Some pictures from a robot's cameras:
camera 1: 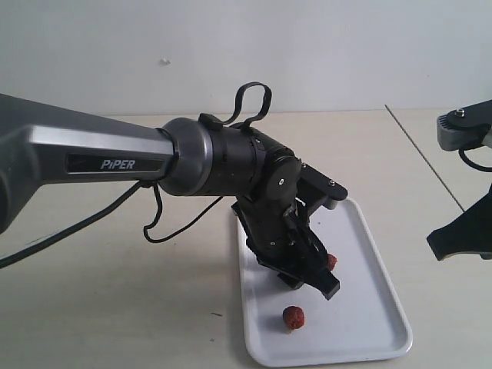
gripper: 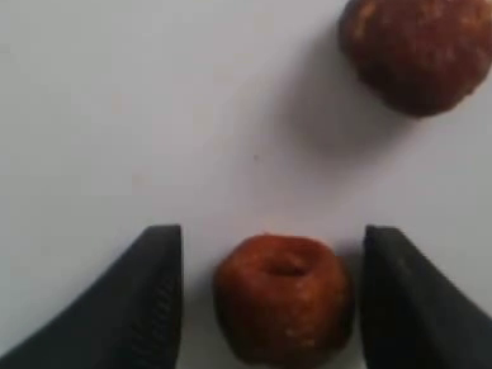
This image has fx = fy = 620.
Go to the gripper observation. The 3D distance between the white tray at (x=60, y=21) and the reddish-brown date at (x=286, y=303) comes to 0.071 metres.
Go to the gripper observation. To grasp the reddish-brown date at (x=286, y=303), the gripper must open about 0.026 metres.
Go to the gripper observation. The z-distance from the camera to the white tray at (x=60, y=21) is 0.126 metres.
